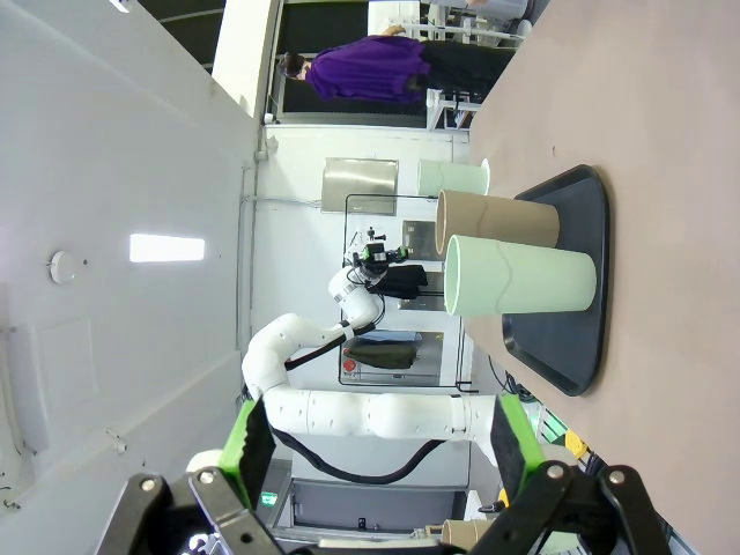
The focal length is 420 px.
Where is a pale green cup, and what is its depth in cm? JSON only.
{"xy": [494, 276], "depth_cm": 40.3}
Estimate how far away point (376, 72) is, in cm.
218.6
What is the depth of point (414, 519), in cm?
427.0
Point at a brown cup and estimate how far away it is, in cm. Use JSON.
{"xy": [468, 214], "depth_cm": 50.3}
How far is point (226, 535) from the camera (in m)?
0.07
